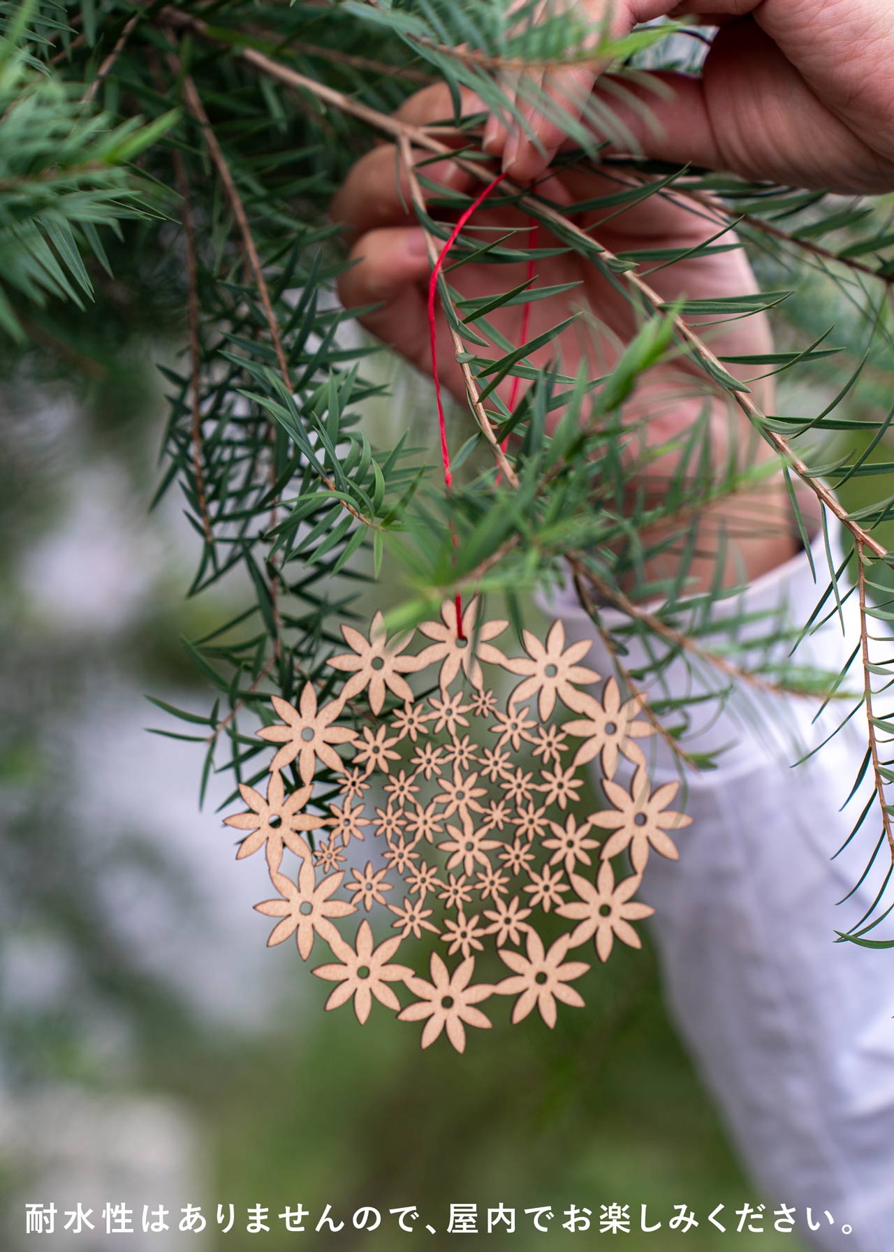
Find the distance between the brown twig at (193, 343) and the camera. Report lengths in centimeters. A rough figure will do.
25

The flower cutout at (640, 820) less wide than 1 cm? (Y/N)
N

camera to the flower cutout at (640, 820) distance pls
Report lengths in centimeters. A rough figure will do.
26

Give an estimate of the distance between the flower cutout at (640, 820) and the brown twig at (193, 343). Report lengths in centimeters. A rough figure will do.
15

